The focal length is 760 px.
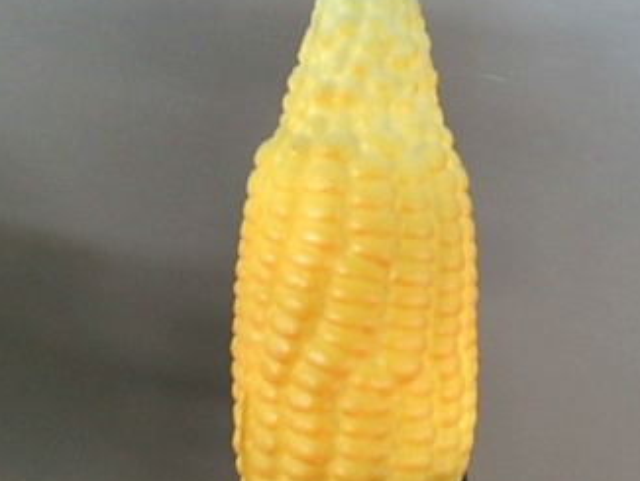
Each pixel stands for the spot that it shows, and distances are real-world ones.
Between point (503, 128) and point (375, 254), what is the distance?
8.54 inches

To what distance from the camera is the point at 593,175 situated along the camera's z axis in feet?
1.035

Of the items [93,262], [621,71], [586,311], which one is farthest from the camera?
[93,262]

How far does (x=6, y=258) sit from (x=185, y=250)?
9.9 cm

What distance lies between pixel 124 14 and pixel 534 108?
0.614 ft

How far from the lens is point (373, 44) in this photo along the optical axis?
0.421 ft

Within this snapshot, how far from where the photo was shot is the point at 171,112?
0.358m

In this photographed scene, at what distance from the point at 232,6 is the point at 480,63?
11.1 centimetres

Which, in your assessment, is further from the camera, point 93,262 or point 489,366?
point 93,262

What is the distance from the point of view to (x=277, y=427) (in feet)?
0.427

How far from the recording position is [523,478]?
36.9 centimetres

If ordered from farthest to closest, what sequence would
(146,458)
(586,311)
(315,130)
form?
(146,458), (586,311), (315,130)

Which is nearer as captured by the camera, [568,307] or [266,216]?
[266,216]

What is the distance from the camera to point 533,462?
1.198 feet

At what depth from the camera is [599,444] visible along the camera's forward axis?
1.158 feet

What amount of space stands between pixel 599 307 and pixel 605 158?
0.069 meters

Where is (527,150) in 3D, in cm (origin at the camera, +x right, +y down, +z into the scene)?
(8.9, -3.9, 32.0)

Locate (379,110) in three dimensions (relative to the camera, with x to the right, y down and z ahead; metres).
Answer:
(0.010, -0.022, 0.126)

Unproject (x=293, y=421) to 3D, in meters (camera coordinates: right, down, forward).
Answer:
(-0.004, 0.030, 0.128)

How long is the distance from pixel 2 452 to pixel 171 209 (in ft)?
0.614

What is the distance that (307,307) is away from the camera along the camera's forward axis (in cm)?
12.4

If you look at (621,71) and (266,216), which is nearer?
(266,216)

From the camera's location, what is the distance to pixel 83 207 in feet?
1.268
